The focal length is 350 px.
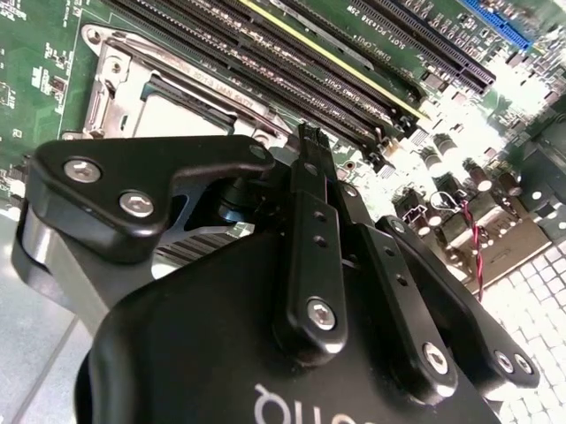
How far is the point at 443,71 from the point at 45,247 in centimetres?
15.4

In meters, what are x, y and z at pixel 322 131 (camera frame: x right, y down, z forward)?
(0.020, -0.038, 0.167)

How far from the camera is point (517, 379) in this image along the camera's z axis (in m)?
0.084

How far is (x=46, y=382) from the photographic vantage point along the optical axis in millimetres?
159

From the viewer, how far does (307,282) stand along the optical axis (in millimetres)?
74

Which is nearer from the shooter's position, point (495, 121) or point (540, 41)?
point (540, 41)

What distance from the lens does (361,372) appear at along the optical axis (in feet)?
0.231

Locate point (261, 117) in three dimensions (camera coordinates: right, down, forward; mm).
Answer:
(-9, -43, 161)

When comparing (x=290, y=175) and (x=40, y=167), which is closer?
(x=40, y=167)

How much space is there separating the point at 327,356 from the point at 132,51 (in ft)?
0.465

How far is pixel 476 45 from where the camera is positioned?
140 mm

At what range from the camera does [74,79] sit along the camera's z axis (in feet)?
0.515

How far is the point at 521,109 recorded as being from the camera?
155mm

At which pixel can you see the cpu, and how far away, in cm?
[182, 120], 15.9 cm

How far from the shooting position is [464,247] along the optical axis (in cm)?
18.9

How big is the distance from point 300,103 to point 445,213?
0.337ft

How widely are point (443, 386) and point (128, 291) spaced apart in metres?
0.065

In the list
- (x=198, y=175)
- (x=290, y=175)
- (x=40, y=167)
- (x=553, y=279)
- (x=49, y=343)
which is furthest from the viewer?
(x=49, y=343)
